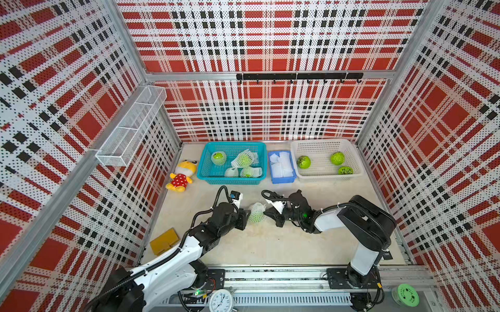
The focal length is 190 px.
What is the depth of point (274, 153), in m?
1.106
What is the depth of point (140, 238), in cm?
89.2
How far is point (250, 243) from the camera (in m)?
0.841
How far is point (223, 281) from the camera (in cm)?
73.8
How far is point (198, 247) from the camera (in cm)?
55.4
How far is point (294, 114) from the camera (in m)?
1.131
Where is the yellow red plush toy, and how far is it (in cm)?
(186, 169), 103.4 cm
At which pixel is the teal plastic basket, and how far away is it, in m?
(235, 163), 0.997 m
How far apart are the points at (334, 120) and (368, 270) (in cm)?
82.2
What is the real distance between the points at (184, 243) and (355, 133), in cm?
114.4
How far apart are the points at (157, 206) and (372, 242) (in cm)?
98.7
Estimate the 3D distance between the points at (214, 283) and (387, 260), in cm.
70.2
